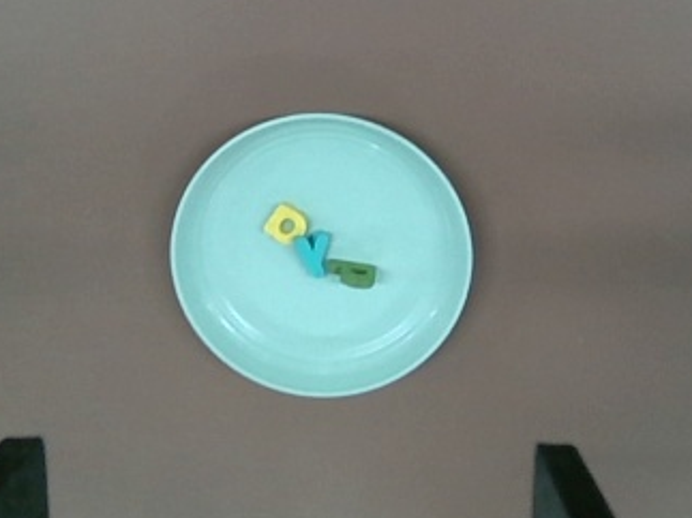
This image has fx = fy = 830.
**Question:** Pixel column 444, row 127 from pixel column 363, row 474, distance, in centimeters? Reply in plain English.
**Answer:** The real-world distance between pixel column 444, row 127 and pixel column 363, row 474 is approximately 26.9 centimeters.

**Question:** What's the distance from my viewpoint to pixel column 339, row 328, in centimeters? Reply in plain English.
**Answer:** The camera sees pixel column 339, row 328 at a depth of 59.0 centimeters.

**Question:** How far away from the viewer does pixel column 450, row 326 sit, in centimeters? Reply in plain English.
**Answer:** The distance between the lens and pixel column 450, row 326 is 56.3 centimeters.

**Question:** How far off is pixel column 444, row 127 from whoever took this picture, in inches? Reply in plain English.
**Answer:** The depth of pixel column 444, row 127 is 21.2 inches.

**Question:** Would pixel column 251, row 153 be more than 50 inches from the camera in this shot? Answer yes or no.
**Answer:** no

